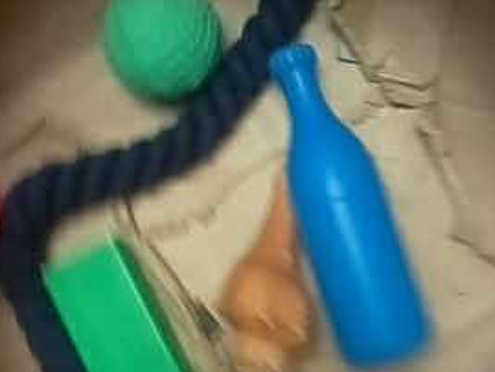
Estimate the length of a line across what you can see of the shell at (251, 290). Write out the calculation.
True size: about 2.9 cm
Opposite edges: (217, 297), (302, 280)
Size in pixels = sqrt((302 - 217)^2 + (297 - 280)^2) = 87 px
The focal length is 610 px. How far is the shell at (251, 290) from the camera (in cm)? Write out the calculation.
Depth = focal length * true size / size in pixels = 610 * 2.9 / 87 = 20.3 cm
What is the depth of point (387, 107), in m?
0.227
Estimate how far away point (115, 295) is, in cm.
20.5
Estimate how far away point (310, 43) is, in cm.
22.9
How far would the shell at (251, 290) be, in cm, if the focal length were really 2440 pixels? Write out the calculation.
Depth = focal length * true size / size in pixels = 2440 * 2.9 / 87 = 81.3 cm
